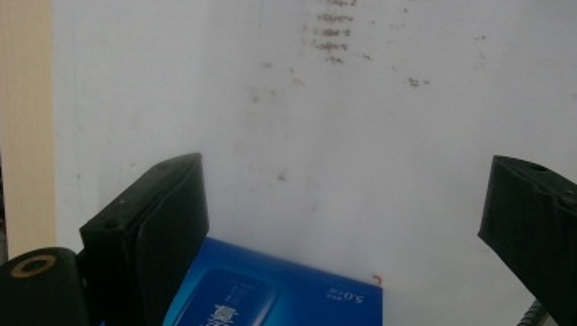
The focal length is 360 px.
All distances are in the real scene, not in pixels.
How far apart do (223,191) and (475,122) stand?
0.772ft

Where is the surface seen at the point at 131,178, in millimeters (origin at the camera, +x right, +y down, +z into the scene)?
(-160, 16, 373)

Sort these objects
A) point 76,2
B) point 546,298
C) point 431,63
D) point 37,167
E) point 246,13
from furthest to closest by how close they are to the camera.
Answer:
point 37,167 > point 76,2 > point 246,13 > point 431,63 > point 546,298

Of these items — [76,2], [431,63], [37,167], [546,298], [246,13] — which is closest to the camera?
[546,298]

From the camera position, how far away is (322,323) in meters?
0.284

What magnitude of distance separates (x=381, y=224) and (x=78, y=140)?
0.315 metres

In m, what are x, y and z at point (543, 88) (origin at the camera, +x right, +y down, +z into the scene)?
(0.199, -0.059, 0.266)

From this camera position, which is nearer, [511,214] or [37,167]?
[511,214]

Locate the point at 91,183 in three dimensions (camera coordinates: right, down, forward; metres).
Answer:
(-0.207, 0.022, 0.386)

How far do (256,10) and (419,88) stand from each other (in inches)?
5.92

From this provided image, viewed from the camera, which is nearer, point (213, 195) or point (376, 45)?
point (376, 45)

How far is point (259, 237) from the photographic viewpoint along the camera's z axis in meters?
0.357

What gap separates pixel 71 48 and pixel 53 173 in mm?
142

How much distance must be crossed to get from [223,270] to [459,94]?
252 mm

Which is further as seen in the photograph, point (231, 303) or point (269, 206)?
point (269, 206)

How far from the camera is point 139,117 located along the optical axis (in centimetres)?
35.2

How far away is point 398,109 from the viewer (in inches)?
11.60

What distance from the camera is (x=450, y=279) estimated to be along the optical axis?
0.324 metres

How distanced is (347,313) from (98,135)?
294 millimetres

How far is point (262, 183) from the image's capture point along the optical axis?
1.116 ft

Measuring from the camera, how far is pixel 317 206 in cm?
33.4

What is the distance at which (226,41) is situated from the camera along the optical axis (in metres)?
0.313

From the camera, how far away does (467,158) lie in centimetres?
29.2
